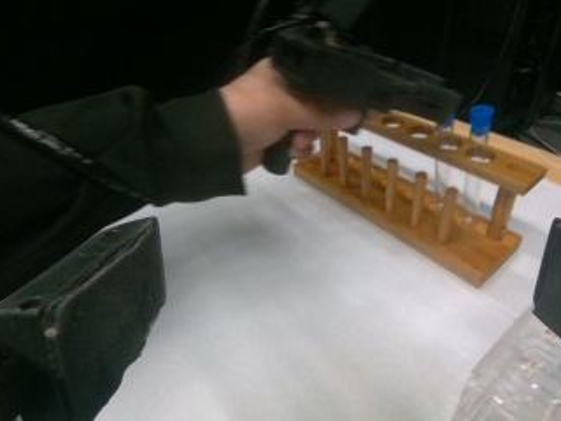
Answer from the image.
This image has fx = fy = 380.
> What is the distance between the camera and the point at (404, 186) (mm)?
about 389 millimeters
> how far away is the point at (556, 385) from the camera in this shot
Measure in mm.
about 168 millimeters
> What's the z-distance of the point at (223, 100) from the camera (mm)?
about 257 millimeters
> distance from camera to the point at (528, 123) (mm)?
about 1450 millimeters
> distance from camera to the point at (356, 79) (mm)?
about 232 millimeters
> Looking at this photo, what's the depth of the point at (169, 171) (mm)?
about 254 millimeters
